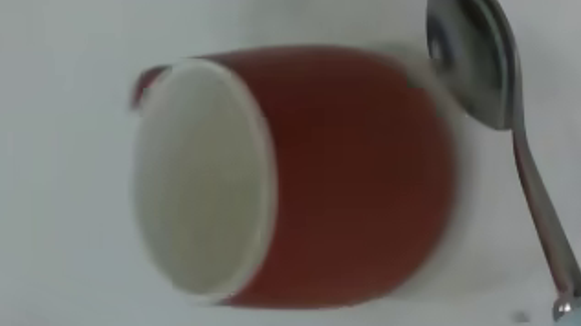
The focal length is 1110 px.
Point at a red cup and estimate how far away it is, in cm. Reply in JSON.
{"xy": [321, 171], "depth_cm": 34.2}
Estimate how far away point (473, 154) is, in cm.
38.3
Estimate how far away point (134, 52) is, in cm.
53.7
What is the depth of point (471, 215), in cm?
38.5
